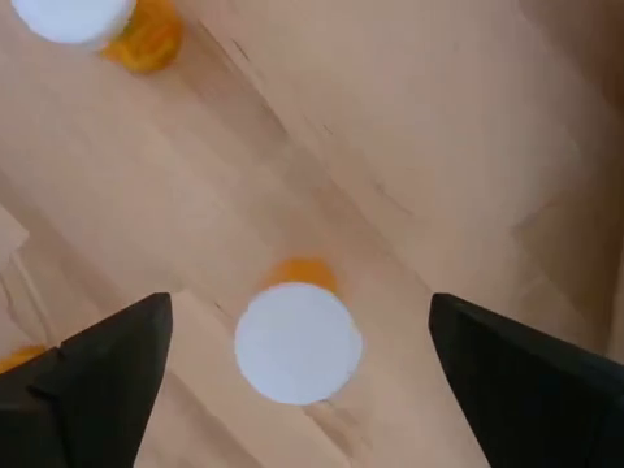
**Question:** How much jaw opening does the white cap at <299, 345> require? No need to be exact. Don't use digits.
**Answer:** forty-four millimetres

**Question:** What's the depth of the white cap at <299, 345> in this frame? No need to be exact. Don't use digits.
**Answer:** one hundred fifty millimetres

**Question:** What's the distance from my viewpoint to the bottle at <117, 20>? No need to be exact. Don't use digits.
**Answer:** one hundred forty-one millimetres

